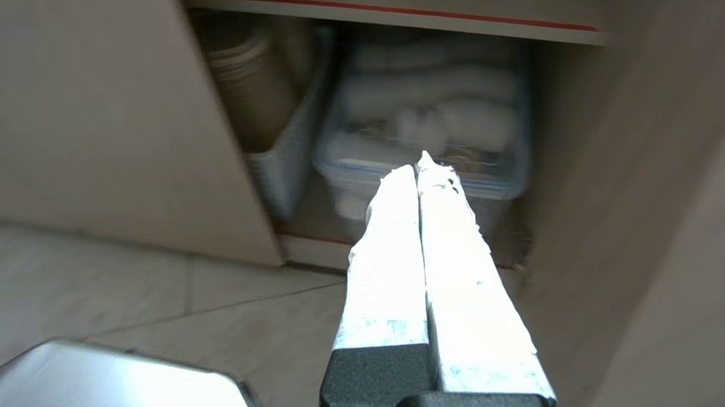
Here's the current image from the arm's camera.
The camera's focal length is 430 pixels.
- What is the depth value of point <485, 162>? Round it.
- 67 cm
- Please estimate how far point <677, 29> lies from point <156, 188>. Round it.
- 65 cm
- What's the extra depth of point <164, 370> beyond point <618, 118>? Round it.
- 15 cm
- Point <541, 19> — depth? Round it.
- 44 cm
